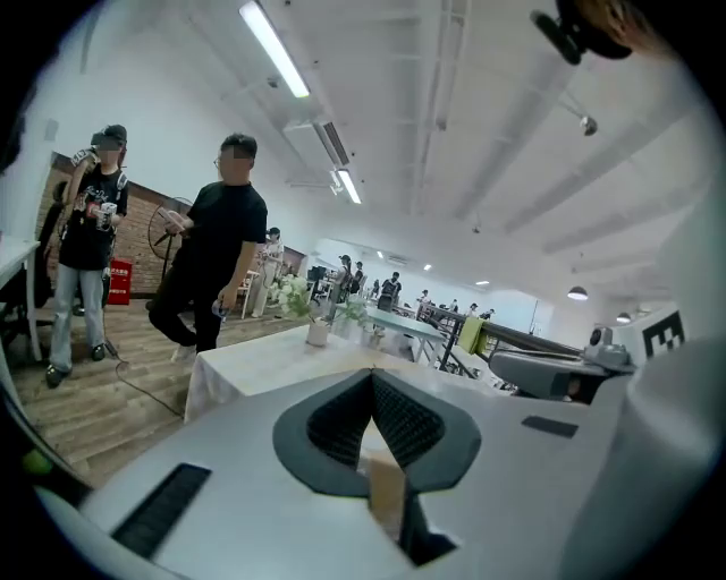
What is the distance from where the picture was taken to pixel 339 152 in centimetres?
212.4

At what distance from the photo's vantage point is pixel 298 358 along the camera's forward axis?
0.524m

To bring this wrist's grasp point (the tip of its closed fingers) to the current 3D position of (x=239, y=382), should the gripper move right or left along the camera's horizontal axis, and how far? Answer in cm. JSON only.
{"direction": "left", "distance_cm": 29.6}

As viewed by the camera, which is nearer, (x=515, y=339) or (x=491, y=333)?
(x=515, y=339)

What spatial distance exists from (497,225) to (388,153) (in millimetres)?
3431

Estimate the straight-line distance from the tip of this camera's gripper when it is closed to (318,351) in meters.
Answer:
0.581

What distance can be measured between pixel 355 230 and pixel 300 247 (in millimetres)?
1711

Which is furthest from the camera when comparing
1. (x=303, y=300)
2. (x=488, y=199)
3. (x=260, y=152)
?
(x=488, y=199)

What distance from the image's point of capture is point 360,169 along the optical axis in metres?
3.255

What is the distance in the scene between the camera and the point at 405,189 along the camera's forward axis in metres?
3.621

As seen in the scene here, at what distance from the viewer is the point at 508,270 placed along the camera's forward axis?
4014mm

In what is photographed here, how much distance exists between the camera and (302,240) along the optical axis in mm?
4688

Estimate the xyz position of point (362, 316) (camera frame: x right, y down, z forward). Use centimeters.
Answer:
(-1.3, 11.7, 71.3)

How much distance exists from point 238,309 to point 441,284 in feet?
16.814

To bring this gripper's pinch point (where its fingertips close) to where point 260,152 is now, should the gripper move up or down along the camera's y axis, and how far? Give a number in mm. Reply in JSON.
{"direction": "up", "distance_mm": 2585}

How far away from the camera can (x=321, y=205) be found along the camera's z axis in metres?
4.886

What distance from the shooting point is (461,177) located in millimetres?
2668

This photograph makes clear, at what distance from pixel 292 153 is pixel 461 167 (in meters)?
3.255

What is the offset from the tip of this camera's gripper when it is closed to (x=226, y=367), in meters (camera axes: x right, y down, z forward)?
(-0.356, 0.144, 0.226)

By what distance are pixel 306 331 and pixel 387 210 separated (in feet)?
15.506

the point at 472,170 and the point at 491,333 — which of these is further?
the point at 472,170

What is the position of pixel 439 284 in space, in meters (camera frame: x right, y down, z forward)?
(2.245, -0.123, 4.954)

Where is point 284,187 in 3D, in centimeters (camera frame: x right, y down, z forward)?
(-183.2, -229.3, 331.1)

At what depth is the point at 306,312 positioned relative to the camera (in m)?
0.670

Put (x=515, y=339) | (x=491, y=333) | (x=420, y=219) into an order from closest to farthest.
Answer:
(x=515, y=339), (x=491, y=333), (x=420, y=219)

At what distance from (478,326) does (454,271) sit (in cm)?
376.4

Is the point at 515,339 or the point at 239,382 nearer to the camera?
the point at 239,382
